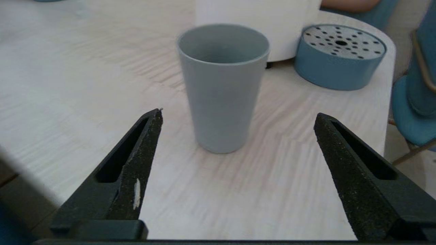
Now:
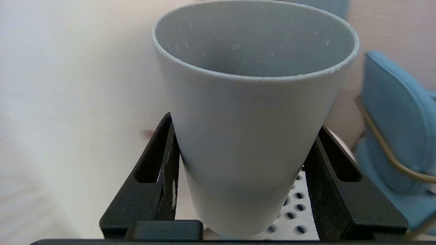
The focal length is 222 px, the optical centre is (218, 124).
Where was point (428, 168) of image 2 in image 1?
out of view
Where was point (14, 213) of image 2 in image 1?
[151, 50]
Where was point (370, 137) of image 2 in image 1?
[410, 68]
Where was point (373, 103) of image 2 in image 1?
[426, 32]
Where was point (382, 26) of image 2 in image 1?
out of view
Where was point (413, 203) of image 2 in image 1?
[429, 124]
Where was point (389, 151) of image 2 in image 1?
[425, 75]
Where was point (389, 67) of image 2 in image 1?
out of view
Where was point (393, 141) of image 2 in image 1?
[432, 66]
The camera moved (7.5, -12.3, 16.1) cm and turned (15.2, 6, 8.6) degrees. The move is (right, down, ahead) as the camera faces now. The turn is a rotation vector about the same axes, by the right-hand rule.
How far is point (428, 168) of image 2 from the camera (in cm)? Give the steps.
Same point in image 1: out of view, so can't triangulate
Estimated depth ≈ 49.8 cm
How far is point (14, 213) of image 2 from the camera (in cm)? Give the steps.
Same point in image 1: (151, 50)
Lens distortion: small
With the camera's turn undone = (151, 50) rotated by (-15.2, -6, -8.6) degrees = (122, 122)
Parallax in x = 122 - 14 = 108 px
Pixels from centre = 122 - 218 = -96 px
Depth = (focal length × move right - pixels from centre × move ahead) / parallax = (222 × 7.5 - (-96) × 16.1) / 108 = (1665 - (-1545.6)) / 108 = 3210.6 / 108 = 29.7 cm
